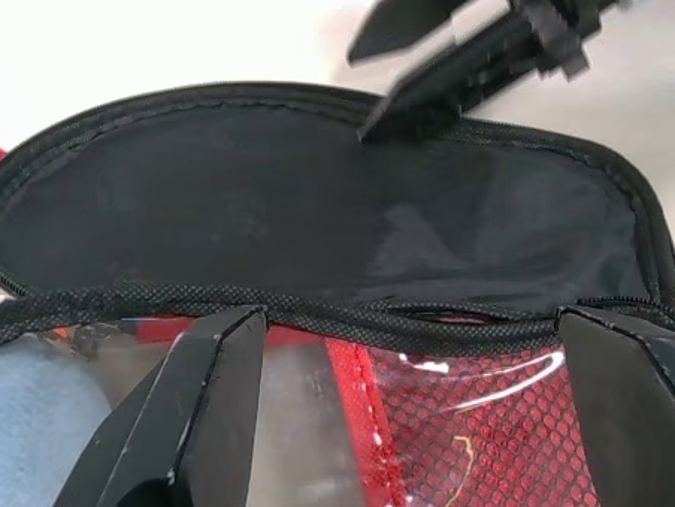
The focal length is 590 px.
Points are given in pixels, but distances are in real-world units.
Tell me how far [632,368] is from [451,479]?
0.109 meters

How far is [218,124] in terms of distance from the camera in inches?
10.49

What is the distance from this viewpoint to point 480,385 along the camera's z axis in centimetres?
19.0

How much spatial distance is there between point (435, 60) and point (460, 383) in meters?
0.121

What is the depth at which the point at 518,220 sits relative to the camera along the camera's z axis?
0.769 ft

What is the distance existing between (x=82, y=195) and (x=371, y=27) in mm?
141

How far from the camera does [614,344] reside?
3.23 inches

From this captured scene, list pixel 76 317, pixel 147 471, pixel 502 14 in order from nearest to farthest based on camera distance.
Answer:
1. pixel 147 471
2. pixel 76 317
3. pixel 502 14

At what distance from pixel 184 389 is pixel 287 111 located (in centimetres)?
22.0

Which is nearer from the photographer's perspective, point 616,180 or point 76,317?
point 76,317

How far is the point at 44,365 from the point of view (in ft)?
0.473

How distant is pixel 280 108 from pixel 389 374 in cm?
14.4

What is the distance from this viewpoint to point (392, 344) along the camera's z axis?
0.515 feet

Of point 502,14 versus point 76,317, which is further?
point 502,14

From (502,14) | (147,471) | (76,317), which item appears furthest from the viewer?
(502,14)

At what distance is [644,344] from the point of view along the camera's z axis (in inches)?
2.97

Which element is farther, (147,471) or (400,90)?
(400,90)

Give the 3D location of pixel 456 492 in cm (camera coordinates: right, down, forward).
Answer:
(3.5, 7.0, 16.8)

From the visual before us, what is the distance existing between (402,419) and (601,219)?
0.120 metres

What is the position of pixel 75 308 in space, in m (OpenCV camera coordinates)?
(-0.064, 0.014, 0.146)

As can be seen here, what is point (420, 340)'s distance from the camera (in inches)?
6.12

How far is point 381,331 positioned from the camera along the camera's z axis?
0.510 ft

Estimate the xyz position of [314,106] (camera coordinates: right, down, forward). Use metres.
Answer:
(-0.010, -0.068, 0.276)
